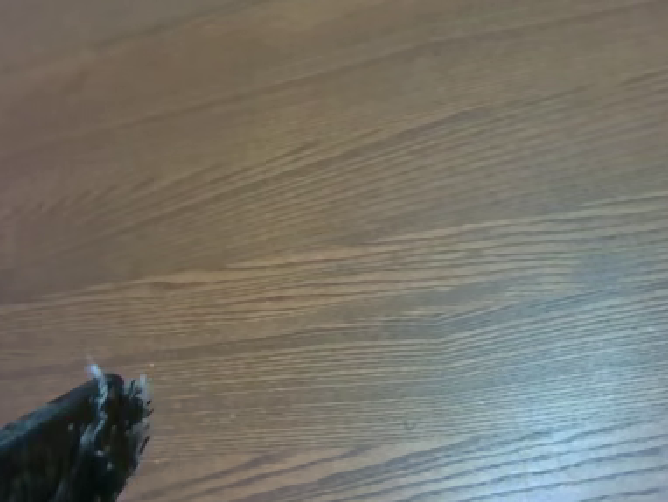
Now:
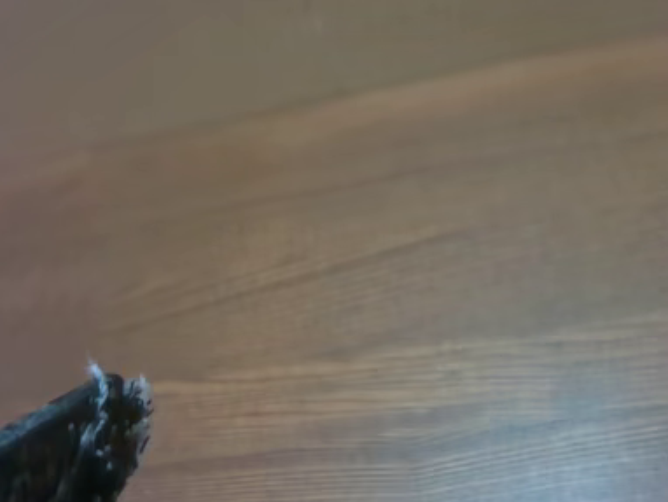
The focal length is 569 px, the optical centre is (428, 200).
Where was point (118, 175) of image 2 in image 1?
[121, 71]
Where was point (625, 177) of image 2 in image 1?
[654, 44]
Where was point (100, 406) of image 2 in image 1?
on the gripper
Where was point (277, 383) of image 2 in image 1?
[298, 268]
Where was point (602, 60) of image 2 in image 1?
out of view
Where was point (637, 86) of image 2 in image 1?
out of view
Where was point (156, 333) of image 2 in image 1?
[176, 225]
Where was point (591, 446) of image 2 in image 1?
[615, 317]
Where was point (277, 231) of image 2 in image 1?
[288, 119]
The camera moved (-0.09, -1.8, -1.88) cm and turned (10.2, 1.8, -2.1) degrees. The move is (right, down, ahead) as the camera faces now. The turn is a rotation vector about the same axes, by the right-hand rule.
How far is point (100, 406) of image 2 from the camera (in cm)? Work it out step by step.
Same point in image 1: it moves with the camera, so can't triangulate
Depth ≈ 8.2 cm
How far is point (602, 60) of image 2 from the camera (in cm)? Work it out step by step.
Same point in image 1: out of view, so can't triangulate
Depth ≈ 67.9 cm
